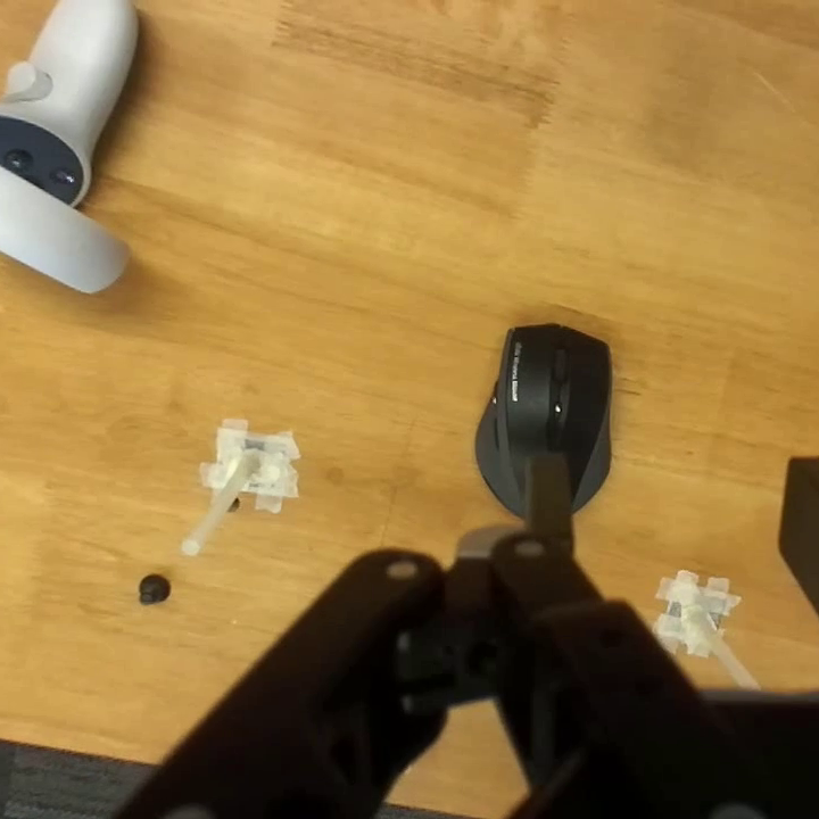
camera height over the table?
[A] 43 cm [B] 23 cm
[A] 43 cm
